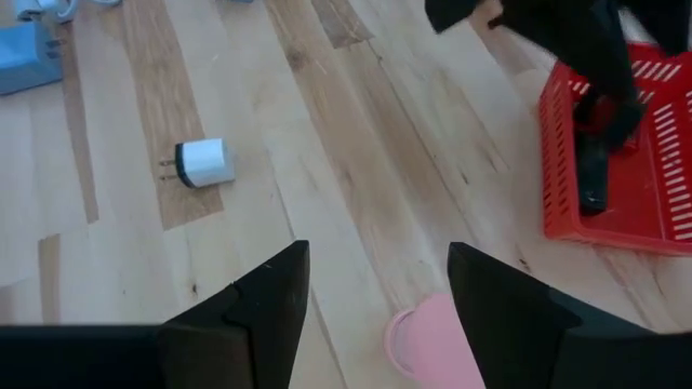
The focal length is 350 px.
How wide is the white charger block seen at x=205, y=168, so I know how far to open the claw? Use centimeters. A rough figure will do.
roughly 4 cm
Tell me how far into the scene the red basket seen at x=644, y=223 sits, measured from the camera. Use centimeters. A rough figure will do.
It's 26 cm away.
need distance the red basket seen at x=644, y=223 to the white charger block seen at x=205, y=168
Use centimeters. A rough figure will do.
Roughly 32 cm in a straight line.
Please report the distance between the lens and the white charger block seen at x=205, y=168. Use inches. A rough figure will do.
I'd estimate 10 in.
